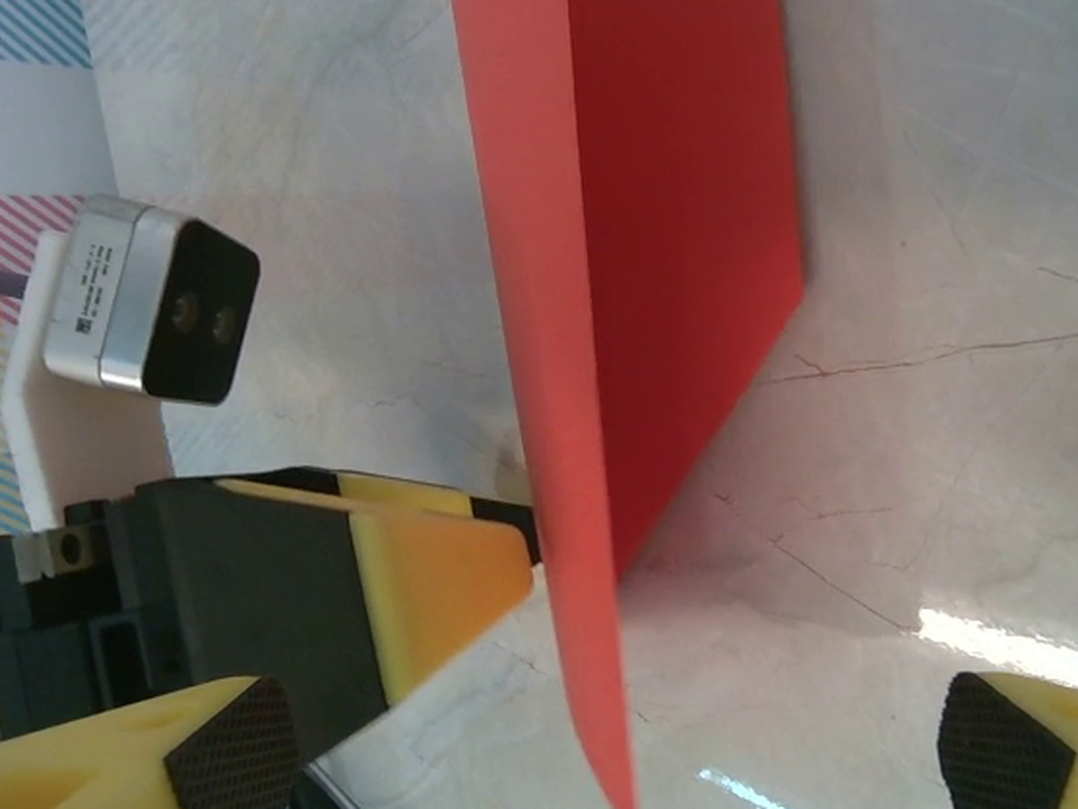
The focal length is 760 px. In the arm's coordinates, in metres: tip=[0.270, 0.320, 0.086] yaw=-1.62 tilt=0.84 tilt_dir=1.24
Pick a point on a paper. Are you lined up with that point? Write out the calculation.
Paper: at (691, 210)
Spot straight below the gripper: (906, 540)
Offset right in the picture ≈ -0.040 m
Offset up in the picture ≈ 0.061 m
Picture right, in the arm's axes = (cos(yaw), sin(yaw)) = (cos(-1.62), sin(-1.62)) = (-0.049, -0.999)
Picture up, in the arm's axes = (-sin(yaw), cos(yaw)) = (0.999, -0.049)
Move = offset right × picture right + offset up × picture up = -0.040 × (-0.049, -0.999) + 0.061 × (0.999, -0.049) = (0.063, 0.037) m
New position = tip + move = (0.270, 0.320) + (0.063, 0.037) = (0.333, 0.357) m
Length of the move = √(0.063² + 0.037²) = 0.073 m
Lined up (within 0.02 m)? 0.073 ≥ 0.02, so no
